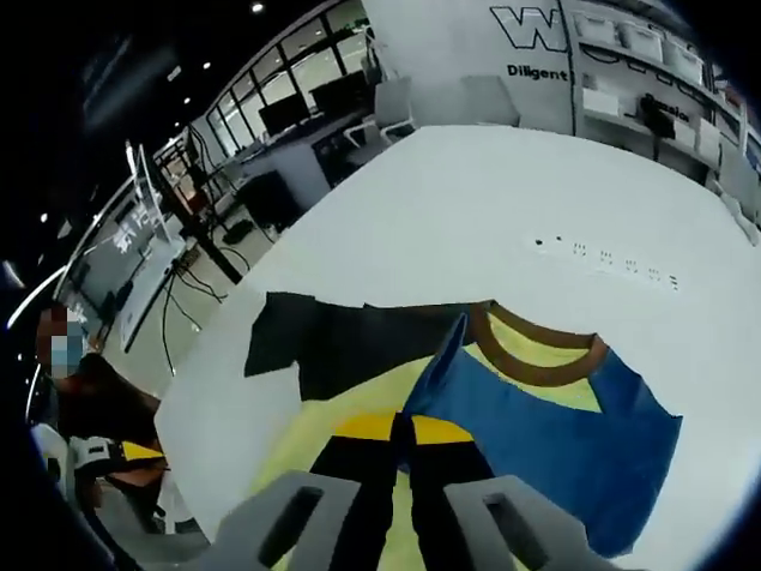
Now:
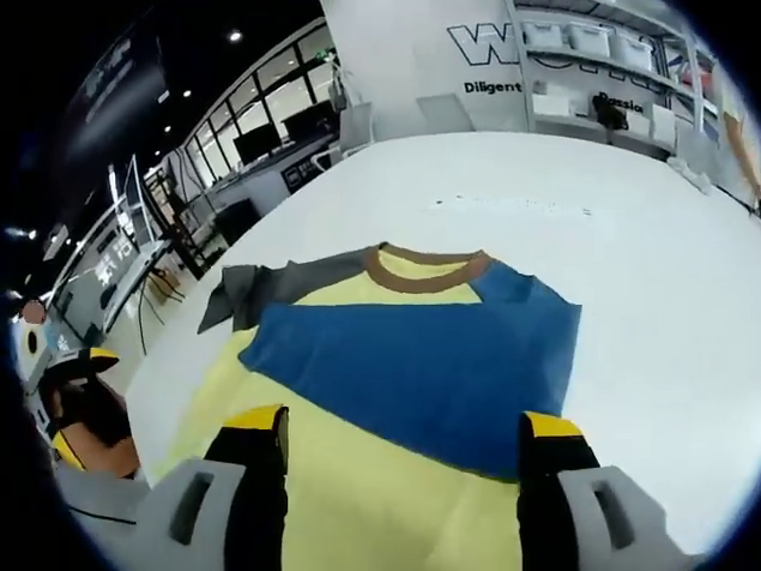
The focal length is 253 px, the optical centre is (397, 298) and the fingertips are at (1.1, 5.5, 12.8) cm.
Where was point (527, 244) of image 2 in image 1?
[623, 320]
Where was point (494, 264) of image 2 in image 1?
[608, 354]
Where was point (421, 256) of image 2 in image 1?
[532, 328]
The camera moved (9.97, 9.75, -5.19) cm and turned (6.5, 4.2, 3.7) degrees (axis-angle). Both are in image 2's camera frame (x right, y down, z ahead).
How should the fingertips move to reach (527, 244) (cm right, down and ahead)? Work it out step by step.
In image 1: (623, 320)
Lens distortion: too large to triangulate
Estimated depth ≈ 25.9 cm
Right of the camera ≈ 14.9 cm
Down from the camera ≈ -6.3 cm
From the fingertips = (right, down, depth) - fingertips = (14.9, -6.3, 25.9) - (1.1, 5.5, 12.8) = (13.8, -11.8, 13.1) cm
Between the fingers? no
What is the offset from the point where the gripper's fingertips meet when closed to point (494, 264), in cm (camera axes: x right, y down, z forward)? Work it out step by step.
In image 1: (608, 354)
Lens distortion: too large to triangulate
Estimated depth ≈ 24.4 cm
Right of the camera ≈ 9.8 cm
Down from the camera ≈ -3.5 cm
From the fingertips = (right, down, depth) - fingertips = (9.8, -3.5, 24.4) - (1.1, 5.5, 12.8) = (8.7, -9.0, 11.6) cm
Between the fingers? no
